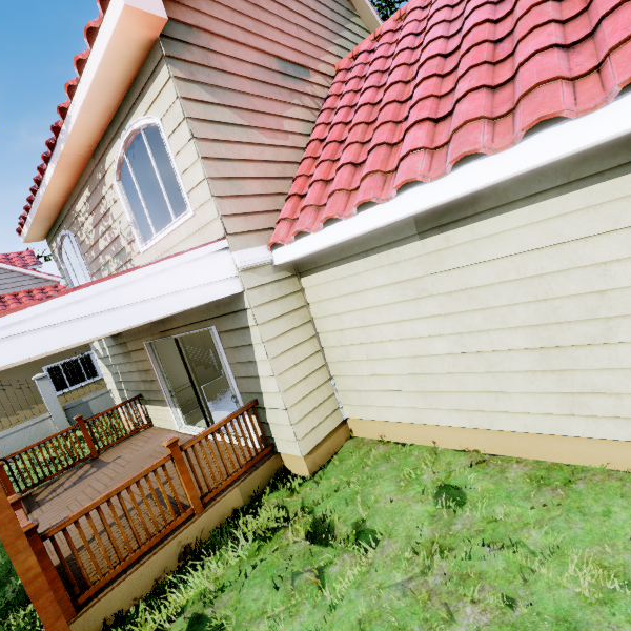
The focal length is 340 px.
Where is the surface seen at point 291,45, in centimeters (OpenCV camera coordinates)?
(-42, -472, 595)

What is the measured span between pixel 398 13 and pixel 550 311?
5883 millimetres

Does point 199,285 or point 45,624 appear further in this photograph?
point 199,285

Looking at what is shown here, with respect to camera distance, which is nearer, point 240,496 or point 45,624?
point 45,624

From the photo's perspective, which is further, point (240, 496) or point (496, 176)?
point (240, 496)

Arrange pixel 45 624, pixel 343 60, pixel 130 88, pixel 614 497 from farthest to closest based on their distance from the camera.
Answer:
pixel 343 60
pixel 130 88
pixel 614 497
pixel 45 624

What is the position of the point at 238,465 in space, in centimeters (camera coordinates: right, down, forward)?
(-119, 230, 510)

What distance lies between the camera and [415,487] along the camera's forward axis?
4016 mm

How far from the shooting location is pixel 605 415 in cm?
331

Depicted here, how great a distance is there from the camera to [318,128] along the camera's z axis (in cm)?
570

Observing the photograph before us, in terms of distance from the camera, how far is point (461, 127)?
3144mm

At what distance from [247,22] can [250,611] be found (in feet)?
24.9

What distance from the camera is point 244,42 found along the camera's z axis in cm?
511

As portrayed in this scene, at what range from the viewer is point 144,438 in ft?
25.3

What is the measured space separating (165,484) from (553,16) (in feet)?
23.8

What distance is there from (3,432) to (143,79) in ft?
39.6

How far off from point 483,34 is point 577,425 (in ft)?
13.9

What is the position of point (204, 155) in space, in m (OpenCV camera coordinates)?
(-1.42, -2.05, 4.31)

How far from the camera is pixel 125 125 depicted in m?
5.12

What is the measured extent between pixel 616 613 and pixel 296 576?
2.51 m

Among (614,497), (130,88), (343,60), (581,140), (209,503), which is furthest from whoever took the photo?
(343,60)

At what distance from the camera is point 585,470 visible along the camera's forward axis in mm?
3518

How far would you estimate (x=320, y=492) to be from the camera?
175 inches
